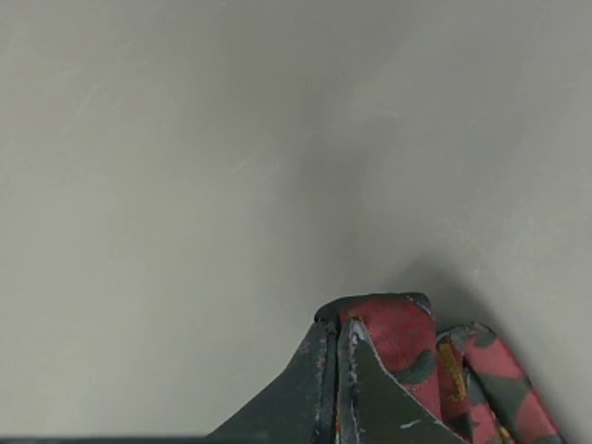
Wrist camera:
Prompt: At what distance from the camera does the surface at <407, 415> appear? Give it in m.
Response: 0.086

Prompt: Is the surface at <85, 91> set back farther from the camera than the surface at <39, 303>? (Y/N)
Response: N

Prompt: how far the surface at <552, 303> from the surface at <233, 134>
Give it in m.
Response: 0.123

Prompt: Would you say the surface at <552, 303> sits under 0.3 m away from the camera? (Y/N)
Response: Y

